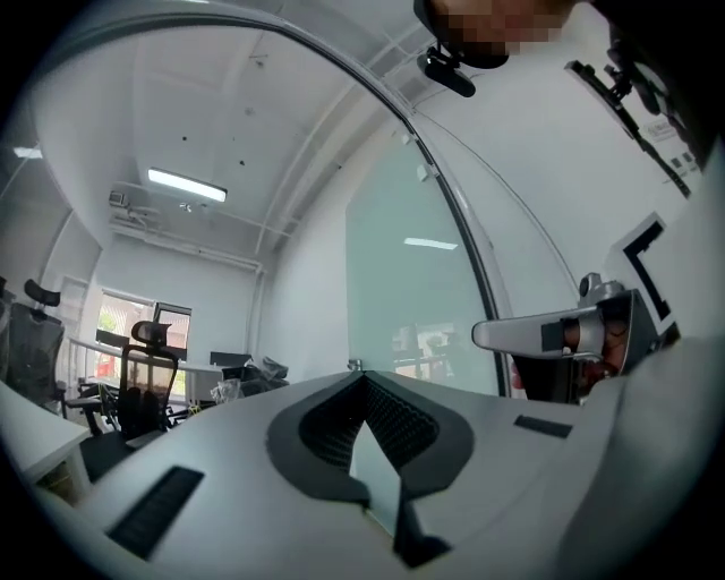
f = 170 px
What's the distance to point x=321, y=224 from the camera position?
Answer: 2171mm
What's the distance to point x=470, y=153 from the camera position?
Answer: 743mm
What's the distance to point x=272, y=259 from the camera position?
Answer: 3748mm
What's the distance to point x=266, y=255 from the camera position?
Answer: 3679mm
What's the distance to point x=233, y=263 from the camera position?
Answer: 3025mm
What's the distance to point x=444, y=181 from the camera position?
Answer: 564mm
